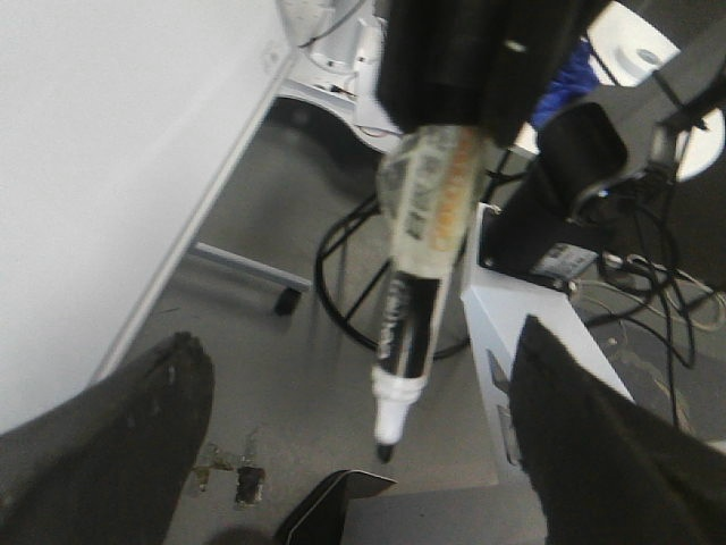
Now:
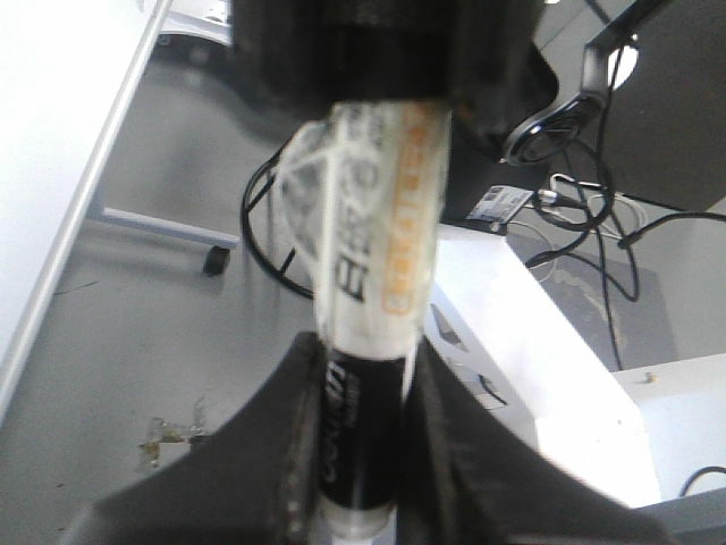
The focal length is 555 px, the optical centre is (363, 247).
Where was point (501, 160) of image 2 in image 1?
[568, 220]
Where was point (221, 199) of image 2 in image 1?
[301, 246]
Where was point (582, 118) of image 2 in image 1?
[648, 189]
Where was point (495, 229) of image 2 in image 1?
[557, 286]
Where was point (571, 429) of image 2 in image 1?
hidden
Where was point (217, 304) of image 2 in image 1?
[282, 344]
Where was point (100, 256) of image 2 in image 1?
[186, 283]
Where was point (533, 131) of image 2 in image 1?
[600, 194]
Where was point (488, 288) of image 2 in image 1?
hidden
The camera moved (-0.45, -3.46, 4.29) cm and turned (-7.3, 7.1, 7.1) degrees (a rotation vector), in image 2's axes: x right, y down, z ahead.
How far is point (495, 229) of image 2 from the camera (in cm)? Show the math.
Same point in image 1: (557, 286)
Lens distortion: small
Without the rotation = (557, 286) rotated by (7.3, -7.1, -7.1) degrees = (482, 196)
Parallax in y = 196 − 229 = -33 px
Pixels from centre = 196 − 247 = -51 px
Depth = (focal length × move down − pixels from centre × move ahead) / parallax = (555 × (-3.46) − (-51) × 4.29) / (-33) = (-1920.3 − (-218.79)) / (-33) = -1701.51 / (-33) = 51.6 cm
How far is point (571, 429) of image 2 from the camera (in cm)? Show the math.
Same point in image 1: hidden, so can't triangulate
Depth ≈ 53.0 cm
